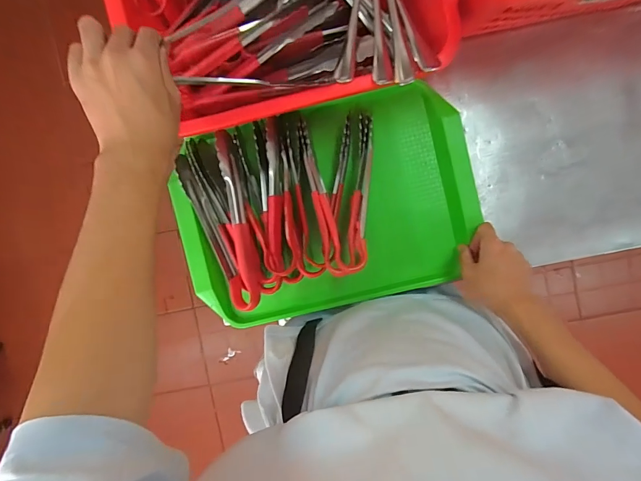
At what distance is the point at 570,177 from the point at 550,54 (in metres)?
0.184

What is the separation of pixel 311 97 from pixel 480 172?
11.13 inches

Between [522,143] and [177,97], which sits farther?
[522,143]

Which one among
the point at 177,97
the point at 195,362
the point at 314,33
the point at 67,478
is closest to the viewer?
the point at 67,478

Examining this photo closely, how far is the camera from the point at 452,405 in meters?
0.286

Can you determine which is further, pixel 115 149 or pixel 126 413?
pixel 115 149

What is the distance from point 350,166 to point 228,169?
0.175 metres

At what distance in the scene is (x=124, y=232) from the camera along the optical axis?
0.309 meters

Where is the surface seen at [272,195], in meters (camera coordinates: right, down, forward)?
(-0.064, -0.061, 0.491)

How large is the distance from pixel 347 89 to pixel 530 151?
0.301 meters

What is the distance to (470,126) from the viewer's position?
0.523m

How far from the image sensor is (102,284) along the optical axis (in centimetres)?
29.2

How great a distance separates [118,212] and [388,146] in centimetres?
36.5

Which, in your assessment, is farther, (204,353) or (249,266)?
(204,353)

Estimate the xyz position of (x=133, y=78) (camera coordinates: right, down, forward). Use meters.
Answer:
(-0.161, -0.140, 0.319)

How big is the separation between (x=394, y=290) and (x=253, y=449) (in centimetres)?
31.8

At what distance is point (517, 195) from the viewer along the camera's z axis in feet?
1.783

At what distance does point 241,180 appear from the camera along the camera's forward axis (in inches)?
19.59

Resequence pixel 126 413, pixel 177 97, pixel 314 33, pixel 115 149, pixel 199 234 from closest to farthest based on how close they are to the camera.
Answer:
1. pixel 126 413
2. pixel 115 149
3. pixel 177 97
4. pixel 314 33
5. pixel 199 234

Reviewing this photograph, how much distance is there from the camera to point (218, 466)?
262 mm

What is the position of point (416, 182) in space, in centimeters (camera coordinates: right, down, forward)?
(14.3, -8.5, 53.0)

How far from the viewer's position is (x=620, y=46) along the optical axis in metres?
0.523

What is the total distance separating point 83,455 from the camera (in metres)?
0.220
